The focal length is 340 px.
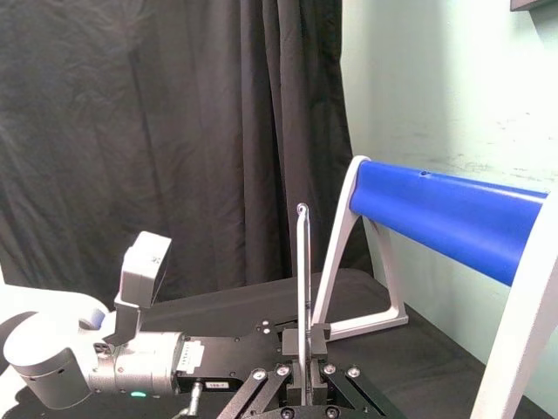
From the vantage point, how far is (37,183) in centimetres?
120.7

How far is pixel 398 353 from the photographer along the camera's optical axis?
1.598ft

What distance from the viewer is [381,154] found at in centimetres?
112.4

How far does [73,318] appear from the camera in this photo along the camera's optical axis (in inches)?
12.77

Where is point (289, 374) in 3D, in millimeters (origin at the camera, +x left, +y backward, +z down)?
(-3, -140, 65)

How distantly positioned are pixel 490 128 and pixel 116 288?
127.7cm

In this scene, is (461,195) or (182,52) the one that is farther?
(182,52)

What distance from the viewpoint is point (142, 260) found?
0.235m

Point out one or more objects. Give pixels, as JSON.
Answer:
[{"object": "thermometer", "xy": [302, 271]}]

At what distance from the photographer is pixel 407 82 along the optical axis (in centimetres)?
93.9

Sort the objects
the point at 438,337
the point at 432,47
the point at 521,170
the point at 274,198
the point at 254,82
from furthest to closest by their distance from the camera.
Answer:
the point at 274,198
the point at 254,82
the point at 432,47
the point at 521,170
the point at 438,337

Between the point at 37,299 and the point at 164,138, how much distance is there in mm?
862

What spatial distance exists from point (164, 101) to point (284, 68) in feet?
1.544

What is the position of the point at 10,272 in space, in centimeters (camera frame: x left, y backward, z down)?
(101.2, -126.7, 21.5)

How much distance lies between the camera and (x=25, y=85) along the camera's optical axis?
1134 millimetres

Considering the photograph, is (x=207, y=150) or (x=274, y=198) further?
(x=207, y=150)

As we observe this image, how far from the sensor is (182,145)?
44.48 inches

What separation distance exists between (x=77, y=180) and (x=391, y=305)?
1.129 m
